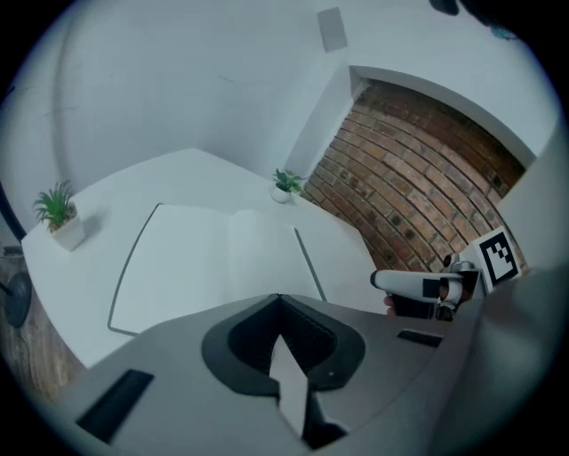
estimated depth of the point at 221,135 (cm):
52.3
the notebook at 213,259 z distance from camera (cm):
18.1
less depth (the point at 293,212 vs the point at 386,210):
point at 293,212
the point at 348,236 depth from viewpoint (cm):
47.0
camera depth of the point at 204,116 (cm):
42.6
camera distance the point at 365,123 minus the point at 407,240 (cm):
7.8
